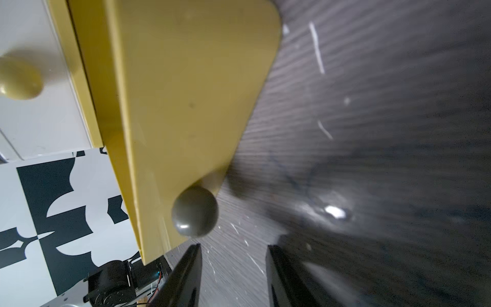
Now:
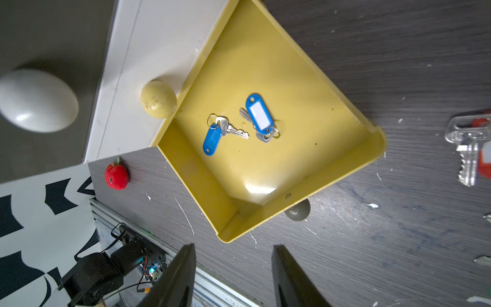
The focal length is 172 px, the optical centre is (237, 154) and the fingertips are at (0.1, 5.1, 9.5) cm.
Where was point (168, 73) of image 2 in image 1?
[19, 47]
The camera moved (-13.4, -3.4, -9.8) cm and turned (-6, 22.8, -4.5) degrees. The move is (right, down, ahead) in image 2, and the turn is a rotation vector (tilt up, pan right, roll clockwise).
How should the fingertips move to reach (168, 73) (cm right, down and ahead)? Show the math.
Match in image 1: (19, 47)
Lens distortion: small
Without the rotation = (19, 47) rotated by (6, -22.8, 4.5) degrees = (-458, -222)
Parallax in x = -458 - 168 = -626 px
Pixels from centre = -458 - 237 = -695 px
Depth = (focal length * move right - pixels from centre * move ahead) / parallax = (172 * (-13.4) - (-695) * (-9.8)) / (-626) = (-2304.8 - 6811) / (-626) = -9115.8 / (-626) = 14.6 cm
Right of the camera: about -5.9 cm
Down from the camera: about -6.4 cm
From the fingertips = (right, down, depth) - fingertips = (-5.9, -6.4, 14.6) - (0.1, 5.1, 9.5) = (-6.0, -11.5, 5.1) cm
Between the fingers? no
